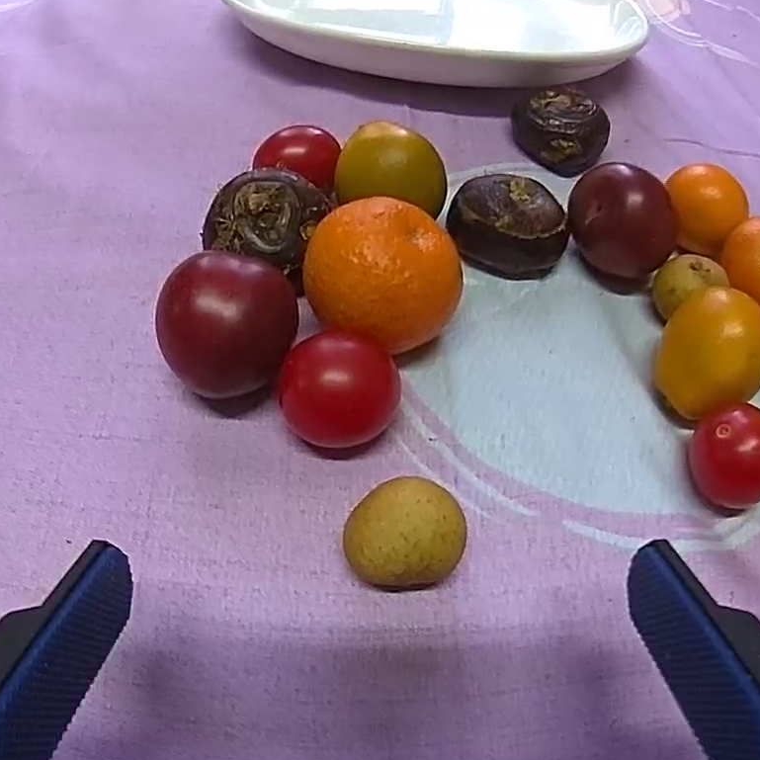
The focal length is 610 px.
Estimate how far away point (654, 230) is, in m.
0.19
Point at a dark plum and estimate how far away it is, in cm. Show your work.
Position in the image: (227, 323)
Opposite edges: (190, 390), (254, 258)
Size in pixels = √((254 − 190)² + (390 − 258)²) = 147 px
Physical size ≈ 3.8 cm
Distance = focal length × physical size / size in pixels = 610 × 3.8 / 147 = 15.8 cm
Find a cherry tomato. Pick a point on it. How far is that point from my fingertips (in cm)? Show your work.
Where the fingertips would meet: pixel (377, 538), depth ≈ 13.1 cm
Cherry tomato: pixel (337, 389), depth ≈ 14.7 cm
Forward = object depth − fingertip depth = 14.7 − 13.1 = 1.6 cm
Right of the fingertips ≈ -1.0 cm
Down from the fingertips ≈ -3.2 cm
Straight-line distance = √(forward² + right² + down²) = √(1.6² + (-1.0)² + (-3.2)²) = 3.7 cm
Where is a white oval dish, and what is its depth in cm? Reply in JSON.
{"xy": [431, 5], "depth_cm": 33.4}
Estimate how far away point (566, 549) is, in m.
0.15
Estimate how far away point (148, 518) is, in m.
0.15
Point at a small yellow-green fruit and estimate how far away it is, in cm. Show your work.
Position in the image: (405, 533)
Opposite edges: (341, 534), (467, 534)
Size in pixels = 467 − 341 = 126 px
Physical size ≈ 2.9 cm
Distance = focal length × physical size / size in pixels = 610 × 2.9 / 126 = 14.0 cm
